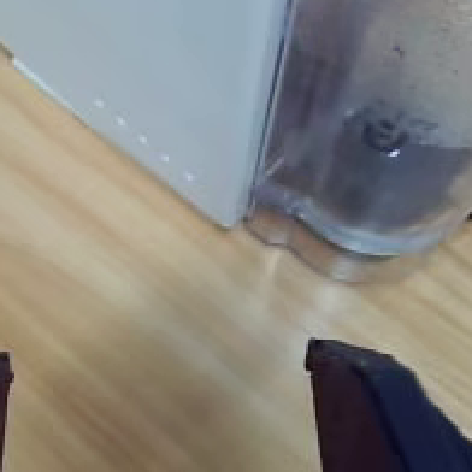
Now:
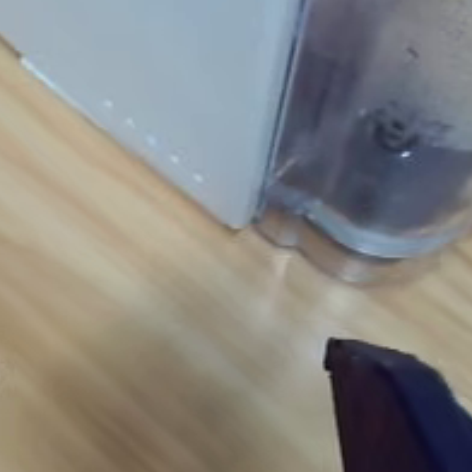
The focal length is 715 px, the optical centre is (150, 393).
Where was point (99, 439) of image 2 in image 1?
[92, 438]
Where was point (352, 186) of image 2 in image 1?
[342, 185]
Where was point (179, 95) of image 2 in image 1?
[169, 94]
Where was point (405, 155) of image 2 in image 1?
[394, 154]
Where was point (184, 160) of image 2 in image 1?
[175, 159]
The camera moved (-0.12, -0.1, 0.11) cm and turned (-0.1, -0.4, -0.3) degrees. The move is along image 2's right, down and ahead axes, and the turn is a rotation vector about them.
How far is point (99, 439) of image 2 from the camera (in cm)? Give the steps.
Same point in image 1: (92, 438)
Lens distortion: small
With the camera's turn undone = (92, 438) rotated by (0.1, 0.4, 0.3) degrees = (97, 436)
Disparity in y = 436 - 439 = -3 px, too small to triangulate
Depth ~ 26.6 cm
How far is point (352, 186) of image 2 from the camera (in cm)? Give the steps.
Same point in image 1: (342, 185)
Lens distortion: small
With the camera's turn undone = (342, 185) rotated by (0.1, 0.4, 0.3) degrees = (349, 184)
Disparity in x = 349 - 352 = -3 px, too small to triangulate
Depth ~ 22.6 cm
